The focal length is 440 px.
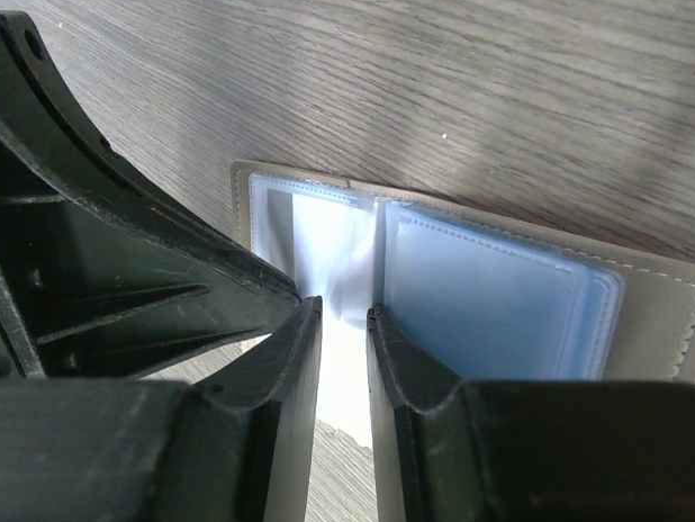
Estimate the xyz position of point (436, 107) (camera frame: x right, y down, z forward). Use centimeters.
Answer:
(2.5, -4.2, 12.1)

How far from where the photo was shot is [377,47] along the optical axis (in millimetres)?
127

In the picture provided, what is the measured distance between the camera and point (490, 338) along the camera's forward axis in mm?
116

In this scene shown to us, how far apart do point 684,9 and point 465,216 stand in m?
0.063

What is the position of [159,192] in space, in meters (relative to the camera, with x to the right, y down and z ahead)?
(-0.059, -0.021, 0.138)

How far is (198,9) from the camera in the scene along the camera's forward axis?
0.555 ft

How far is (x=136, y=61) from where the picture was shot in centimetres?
20.5

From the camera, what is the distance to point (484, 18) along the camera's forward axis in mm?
107

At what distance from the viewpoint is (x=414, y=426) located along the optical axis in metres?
0.046

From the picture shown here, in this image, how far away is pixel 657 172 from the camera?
94mm

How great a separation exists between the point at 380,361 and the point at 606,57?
8.2 centimetres

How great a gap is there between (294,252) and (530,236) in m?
0.086

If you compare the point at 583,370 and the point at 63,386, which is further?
the point at 583,370

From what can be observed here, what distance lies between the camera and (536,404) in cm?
3.3

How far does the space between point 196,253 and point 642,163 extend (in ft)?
0.386

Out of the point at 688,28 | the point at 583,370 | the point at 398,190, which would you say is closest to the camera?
the point at 688,28

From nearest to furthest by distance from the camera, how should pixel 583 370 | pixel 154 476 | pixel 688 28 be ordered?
pixel 154 476
pixel 688 28
pixel 583 370

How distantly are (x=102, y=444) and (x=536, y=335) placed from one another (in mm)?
100

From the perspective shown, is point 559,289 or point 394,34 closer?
point 559,289

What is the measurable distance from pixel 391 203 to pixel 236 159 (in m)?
0.077

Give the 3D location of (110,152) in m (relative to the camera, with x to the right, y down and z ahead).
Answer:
(-0.070, -0.032, 0.130)

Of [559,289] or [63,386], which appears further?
[559,289]

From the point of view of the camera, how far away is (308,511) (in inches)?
8.69
